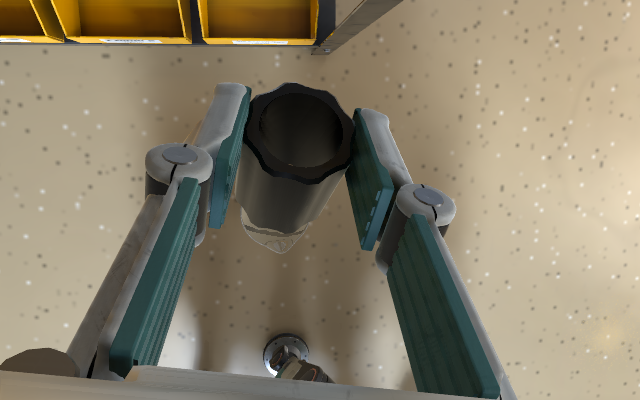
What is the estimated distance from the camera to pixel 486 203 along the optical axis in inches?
39.70

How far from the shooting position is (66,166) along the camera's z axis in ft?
2.941

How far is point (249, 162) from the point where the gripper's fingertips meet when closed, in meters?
0.019

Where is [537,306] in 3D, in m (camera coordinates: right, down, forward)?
(0.488, 0.239, 1.072)

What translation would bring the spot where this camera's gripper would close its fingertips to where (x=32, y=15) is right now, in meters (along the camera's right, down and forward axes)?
(-0.431, -0.263, 0.557)

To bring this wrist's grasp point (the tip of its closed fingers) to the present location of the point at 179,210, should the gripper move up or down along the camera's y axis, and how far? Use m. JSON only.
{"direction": "down", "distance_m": 0.021}

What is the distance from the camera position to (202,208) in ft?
0.419

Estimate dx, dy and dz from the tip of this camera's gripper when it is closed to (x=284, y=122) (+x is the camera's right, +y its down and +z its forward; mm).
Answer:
(-7, -12, 21)

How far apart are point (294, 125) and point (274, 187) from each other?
3.7cm

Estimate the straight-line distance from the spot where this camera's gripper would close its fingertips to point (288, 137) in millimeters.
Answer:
34

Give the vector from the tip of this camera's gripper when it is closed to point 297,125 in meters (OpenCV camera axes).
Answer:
(-0.002, -0.012, 0.024)

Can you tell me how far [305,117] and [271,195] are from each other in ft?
0.117

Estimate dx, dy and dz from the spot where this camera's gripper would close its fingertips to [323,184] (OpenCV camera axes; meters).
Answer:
(0.009, 0.013, 0.000)

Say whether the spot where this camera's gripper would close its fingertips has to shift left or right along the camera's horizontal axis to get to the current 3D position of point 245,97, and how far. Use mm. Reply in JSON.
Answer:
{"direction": "left", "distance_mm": 18}

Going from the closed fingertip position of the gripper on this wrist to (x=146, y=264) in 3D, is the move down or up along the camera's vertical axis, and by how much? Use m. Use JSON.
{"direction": "down", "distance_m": 0.031}

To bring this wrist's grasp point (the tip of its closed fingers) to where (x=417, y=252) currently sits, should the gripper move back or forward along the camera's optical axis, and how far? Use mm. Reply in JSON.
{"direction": "back", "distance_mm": 53}

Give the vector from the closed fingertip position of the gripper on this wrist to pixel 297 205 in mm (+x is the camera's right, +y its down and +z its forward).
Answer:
(-1, 21, 9)

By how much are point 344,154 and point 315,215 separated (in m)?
0.048

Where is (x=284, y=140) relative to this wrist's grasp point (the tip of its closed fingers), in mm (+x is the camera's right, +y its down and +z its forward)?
(-8, -7, 35)

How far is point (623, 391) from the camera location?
45.09 inches
